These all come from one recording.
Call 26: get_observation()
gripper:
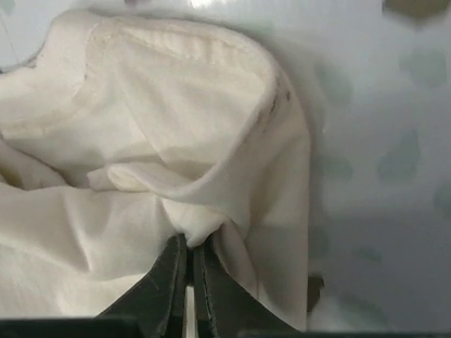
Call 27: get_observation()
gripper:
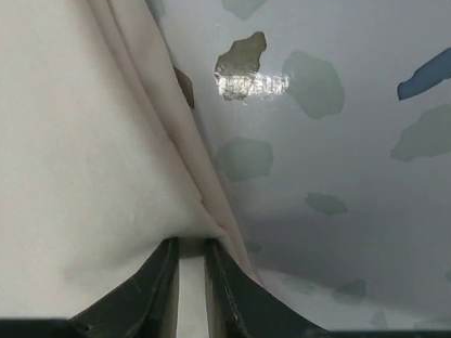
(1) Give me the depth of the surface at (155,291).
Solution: 93 mm
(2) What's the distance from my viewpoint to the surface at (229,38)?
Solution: 113 mm
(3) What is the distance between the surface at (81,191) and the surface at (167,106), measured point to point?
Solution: 47 mm
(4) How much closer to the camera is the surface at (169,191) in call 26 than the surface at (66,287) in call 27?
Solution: 49 mm
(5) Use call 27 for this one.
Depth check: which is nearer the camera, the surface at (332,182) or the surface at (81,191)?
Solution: The surface at (332,182)
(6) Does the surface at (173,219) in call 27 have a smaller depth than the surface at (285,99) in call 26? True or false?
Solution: False
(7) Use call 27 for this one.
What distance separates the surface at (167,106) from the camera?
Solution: 125 mm
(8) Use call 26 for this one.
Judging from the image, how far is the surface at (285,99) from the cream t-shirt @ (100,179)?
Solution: 85 mm
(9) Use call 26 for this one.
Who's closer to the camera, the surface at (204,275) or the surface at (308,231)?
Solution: The surface at (204,275)
